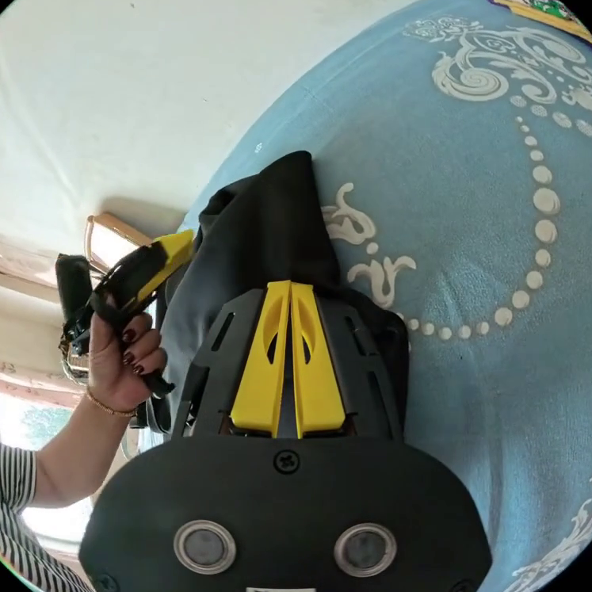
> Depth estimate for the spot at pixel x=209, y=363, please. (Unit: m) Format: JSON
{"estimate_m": 0.074}
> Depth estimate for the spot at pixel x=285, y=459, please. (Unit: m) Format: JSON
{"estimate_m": 0.047}
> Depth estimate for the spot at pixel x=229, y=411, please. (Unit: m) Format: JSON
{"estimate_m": 0.062}
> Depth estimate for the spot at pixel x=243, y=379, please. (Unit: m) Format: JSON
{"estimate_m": 0.071}
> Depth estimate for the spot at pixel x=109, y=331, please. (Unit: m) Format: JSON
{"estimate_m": 0.151}
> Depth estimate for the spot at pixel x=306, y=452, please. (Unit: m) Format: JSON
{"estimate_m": 0.047}
